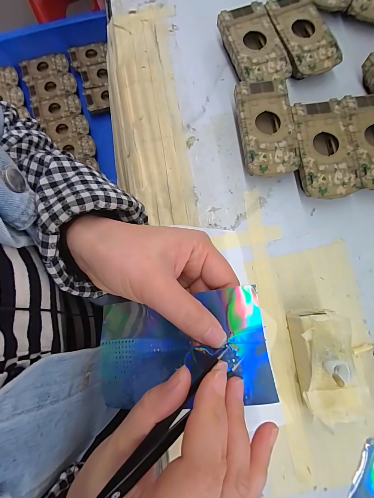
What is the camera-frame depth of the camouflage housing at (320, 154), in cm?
25.2
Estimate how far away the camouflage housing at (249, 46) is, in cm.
27.6
